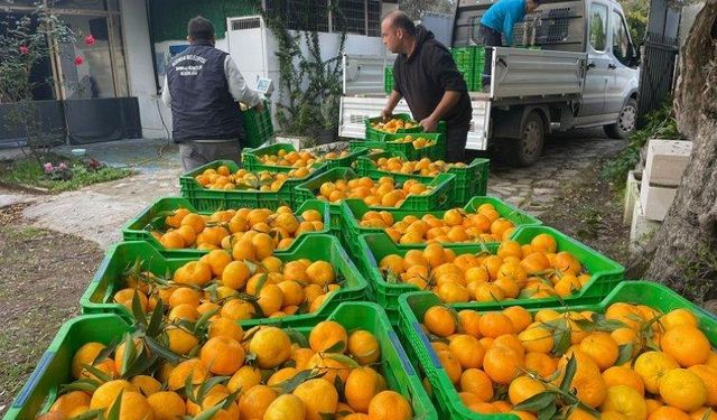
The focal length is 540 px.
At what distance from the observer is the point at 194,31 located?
4602mm

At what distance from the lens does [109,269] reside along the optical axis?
7.08 ft

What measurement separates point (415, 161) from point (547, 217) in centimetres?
262

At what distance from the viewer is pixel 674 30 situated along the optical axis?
9.62 metres

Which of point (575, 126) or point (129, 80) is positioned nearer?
point (575, 126)

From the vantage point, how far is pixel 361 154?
174 inches

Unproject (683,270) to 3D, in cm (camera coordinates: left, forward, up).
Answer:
(-183, 305, -34)

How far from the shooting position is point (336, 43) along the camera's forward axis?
39.1ft

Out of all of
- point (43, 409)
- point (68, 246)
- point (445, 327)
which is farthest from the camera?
point (68, 246)

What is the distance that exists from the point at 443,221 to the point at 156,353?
1.76 m

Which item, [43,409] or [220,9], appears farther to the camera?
[220,9]

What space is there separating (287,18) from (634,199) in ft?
25.6

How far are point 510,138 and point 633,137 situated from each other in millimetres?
1721

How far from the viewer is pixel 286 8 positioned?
10.8m

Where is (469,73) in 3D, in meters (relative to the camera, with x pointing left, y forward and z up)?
(-1.56, 7.55, 1.91)

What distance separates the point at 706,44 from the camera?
297 cm

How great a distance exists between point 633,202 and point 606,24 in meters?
5.33

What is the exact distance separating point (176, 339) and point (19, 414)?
450 millimetres

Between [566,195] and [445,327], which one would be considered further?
[566,195]

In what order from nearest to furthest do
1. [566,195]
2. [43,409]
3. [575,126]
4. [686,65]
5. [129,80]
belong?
[43,409]
[686,65]
[566,195]
[575,126]
[129,80]

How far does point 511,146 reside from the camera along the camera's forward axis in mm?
8273

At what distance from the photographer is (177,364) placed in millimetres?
1562

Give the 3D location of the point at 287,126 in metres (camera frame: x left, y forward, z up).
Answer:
(1.44, 10.98, 1.70)
